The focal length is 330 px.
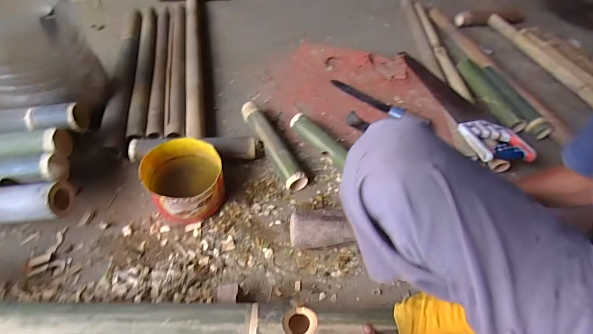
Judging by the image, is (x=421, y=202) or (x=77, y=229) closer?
(x=421, y=202)

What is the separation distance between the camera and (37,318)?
0.450 m

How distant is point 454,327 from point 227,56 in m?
0.871

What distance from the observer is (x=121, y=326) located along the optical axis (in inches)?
18.15

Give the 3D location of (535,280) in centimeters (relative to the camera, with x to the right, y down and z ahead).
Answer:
(22.2, 10.6, 31.0)

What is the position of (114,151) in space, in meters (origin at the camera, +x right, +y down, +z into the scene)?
(-0.402, -0.035, 0.734)

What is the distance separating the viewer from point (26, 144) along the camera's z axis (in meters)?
0.618

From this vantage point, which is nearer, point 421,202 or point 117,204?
point 421,202

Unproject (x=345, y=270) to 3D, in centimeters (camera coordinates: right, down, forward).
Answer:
(9.4, 19.7, 63.3)

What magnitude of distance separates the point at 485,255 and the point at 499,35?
110.8 centimetres

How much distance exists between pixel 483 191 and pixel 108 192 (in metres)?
0.701

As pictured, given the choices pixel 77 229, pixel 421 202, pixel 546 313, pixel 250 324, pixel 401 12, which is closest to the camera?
pixel 421 202

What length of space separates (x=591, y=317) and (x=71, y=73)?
941 millimetres

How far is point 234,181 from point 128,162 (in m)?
0.238

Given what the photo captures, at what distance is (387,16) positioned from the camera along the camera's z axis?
3.912ft

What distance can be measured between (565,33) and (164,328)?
1471mm

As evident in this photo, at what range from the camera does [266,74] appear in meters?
0.972

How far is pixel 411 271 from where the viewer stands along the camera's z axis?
311 millimetres

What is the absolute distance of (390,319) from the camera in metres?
0.517

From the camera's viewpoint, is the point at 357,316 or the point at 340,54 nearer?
the point at 357,316

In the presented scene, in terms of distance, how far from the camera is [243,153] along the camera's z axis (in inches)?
29.23

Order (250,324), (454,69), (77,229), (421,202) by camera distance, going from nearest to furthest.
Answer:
(421,202) → (250,324) → (77,229) → (454,69)

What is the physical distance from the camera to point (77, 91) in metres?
0.736
